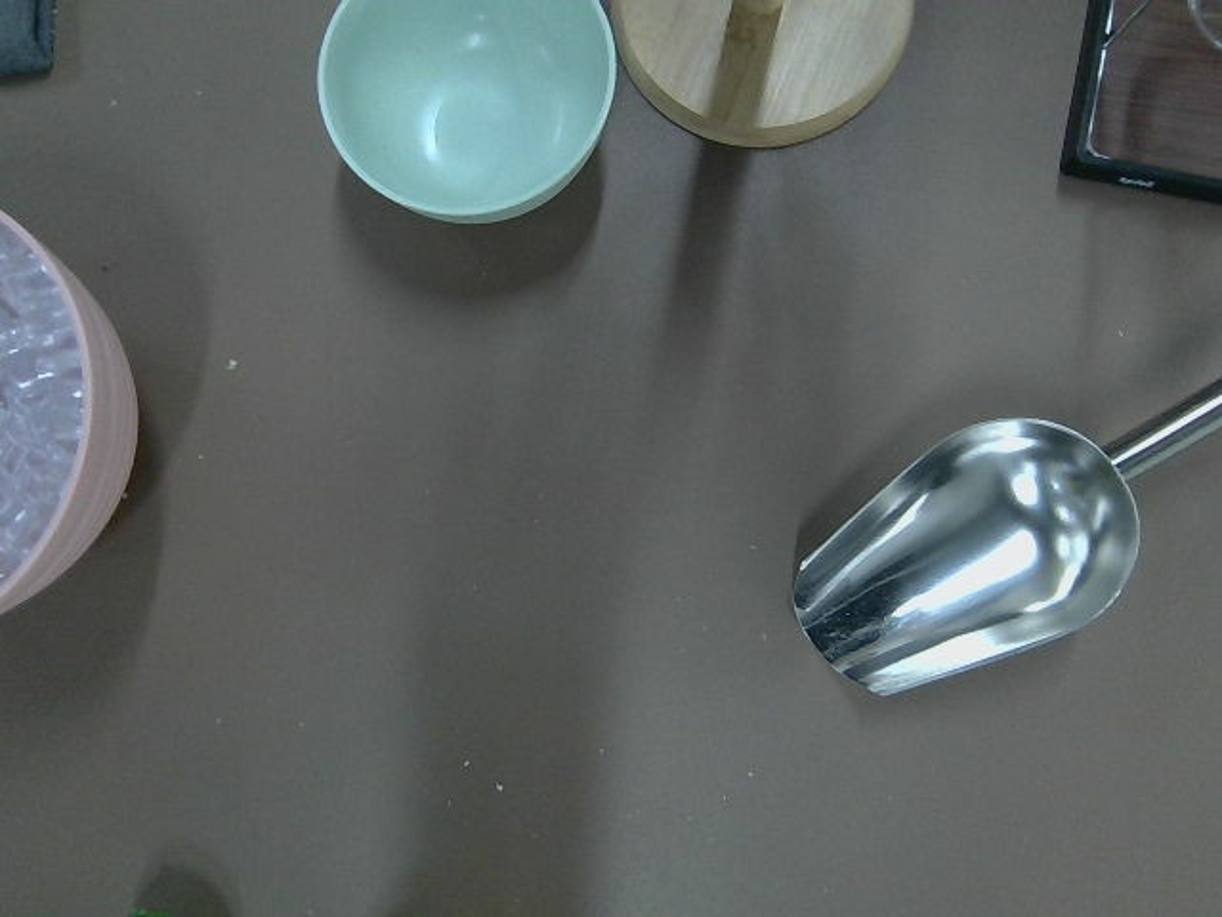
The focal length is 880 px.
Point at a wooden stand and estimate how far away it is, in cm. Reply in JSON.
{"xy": [745, 71], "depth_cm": 43.8}
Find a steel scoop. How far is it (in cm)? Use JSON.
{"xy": [999, 543], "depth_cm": 38.9}
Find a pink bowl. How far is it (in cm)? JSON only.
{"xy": [96, 482], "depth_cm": 36.3}
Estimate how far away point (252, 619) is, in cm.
43.1
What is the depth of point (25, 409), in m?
0.382
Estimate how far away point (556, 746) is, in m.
0.417
